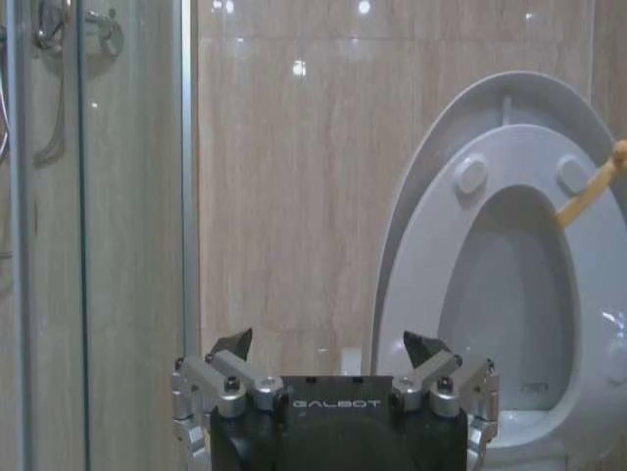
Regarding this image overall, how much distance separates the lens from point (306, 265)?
2.824ft

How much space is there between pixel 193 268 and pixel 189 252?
0.032 m

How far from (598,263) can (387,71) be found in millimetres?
593

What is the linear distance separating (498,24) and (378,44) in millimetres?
329

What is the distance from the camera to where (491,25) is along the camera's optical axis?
851mm

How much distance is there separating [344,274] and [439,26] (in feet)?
1.844

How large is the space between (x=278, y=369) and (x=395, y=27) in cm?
75.3

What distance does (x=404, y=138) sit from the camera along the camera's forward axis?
867 mm

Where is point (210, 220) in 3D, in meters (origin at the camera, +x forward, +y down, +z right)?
(0.865, -0.035, -0.287)

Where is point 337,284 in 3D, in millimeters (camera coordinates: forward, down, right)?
(861, 94, 60)

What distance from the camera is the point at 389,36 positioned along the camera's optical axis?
2.787 feet

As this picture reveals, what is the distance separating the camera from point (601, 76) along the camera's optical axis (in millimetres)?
828

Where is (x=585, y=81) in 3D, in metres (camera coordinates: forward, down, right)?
(0.855, -0.317, 0.738)

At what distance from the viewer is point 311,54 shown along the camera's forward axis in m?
0.851

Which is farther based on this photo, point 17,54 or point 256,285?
point 256,285

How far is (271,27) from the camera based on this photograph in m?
0.846

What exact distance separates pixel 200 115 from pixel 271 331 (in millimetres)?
470

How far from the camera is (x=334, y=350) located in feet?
2.799

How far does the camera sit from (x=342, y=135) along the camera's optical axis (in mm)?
865

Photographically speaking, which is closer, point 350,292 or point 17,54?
point 17,54
